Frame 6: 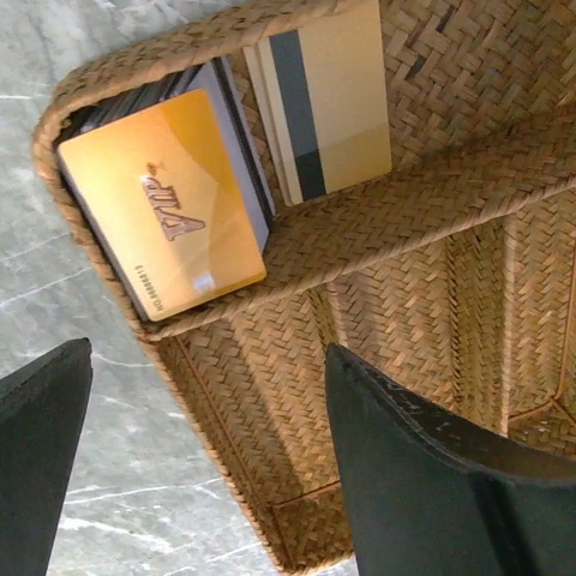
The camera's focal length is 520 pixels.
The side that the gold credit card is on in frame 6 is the left.
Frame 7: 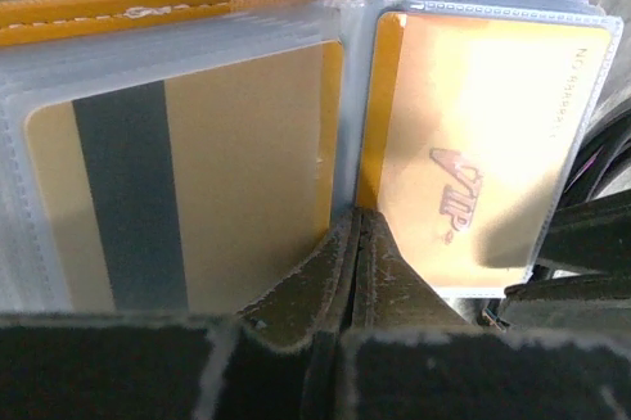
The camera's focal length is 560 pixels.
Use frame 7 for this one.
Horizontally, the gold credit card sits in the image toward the right.
